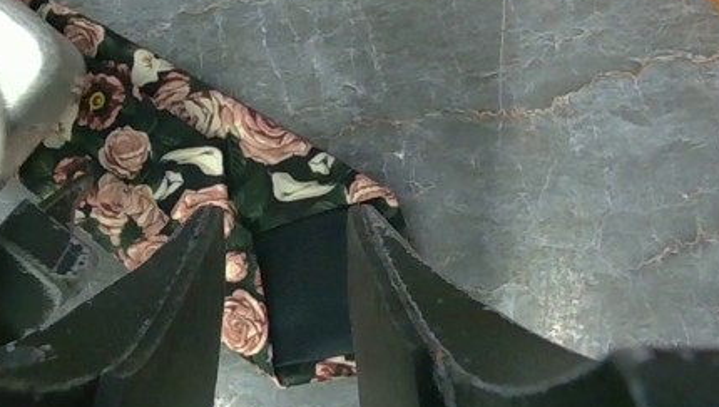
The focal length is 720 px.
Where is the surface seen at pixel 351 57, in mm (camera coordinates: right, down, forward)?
(-3, -53, 259)

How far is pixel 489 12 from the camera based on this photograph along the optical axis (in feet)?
0.825

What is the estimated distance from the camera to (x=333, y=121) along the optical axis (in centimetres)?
25.9

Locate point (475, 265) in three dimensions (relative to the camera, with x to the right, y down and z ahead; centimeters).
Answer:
(3.8, 2.0, 25.0)

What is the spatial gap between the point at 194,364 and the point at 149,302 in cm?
1.6

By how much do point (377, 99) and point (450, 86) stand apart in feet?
0.085

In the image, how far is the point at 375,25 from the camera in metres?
0.258

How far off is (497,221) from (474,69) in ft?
0.173

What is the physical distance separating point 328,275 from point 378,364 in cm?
15.1

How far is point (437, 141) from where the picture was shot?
25.3 cm

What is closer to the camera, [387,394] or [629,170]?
[387,394]

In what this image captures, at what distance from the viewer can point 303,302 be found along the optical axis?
0.254 metres

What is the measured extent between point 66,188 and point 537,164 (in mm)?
174

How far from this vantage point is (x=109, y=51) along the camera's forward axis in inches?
10.66

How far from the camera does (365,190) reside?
248 mm

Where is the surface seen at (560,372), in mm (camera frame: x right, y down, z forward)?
(19, 16, 71)

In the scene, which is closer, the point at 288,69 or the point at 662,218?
the point at 662,218

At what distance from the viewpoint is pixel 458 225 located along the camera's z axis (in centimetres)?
25.1

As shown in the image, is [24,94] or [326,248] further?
[326,248]

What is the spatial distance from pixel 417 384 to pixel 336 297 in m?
0.181

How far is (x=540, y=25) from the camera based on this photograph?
0.814 ft
